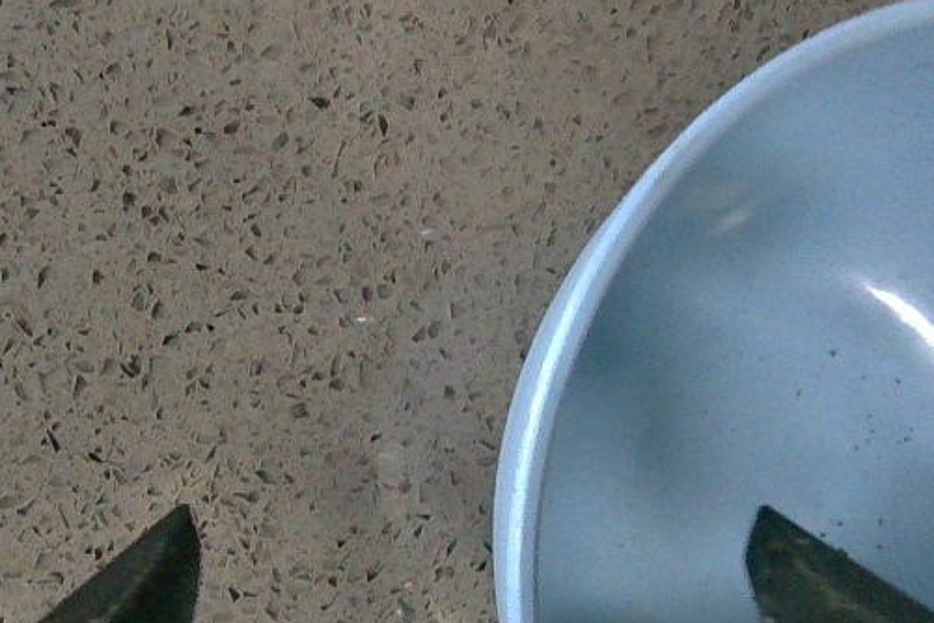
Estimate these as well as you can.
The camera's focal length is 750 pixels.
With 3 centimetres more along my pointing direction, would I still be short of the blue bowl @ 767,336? yes
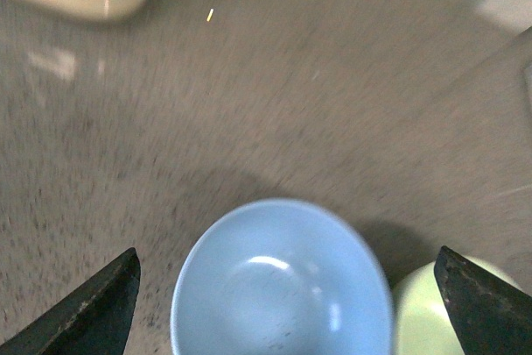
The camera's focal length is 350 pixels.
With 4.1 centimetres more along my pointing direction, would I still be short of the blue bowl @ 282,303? yes
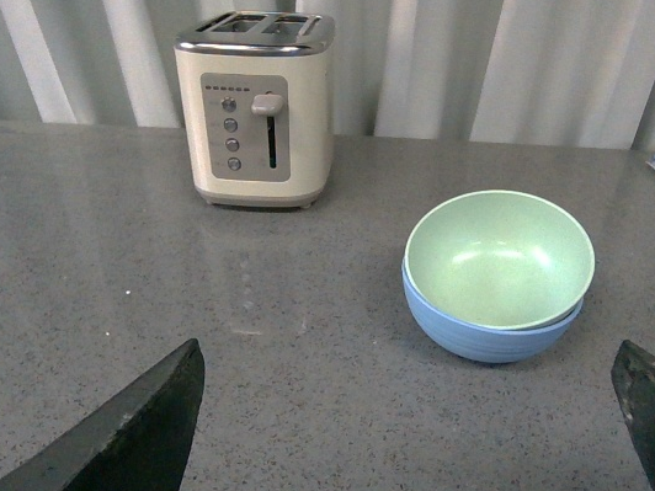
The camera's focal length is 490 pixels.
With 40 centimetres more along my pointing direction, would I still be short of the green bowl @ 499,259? no
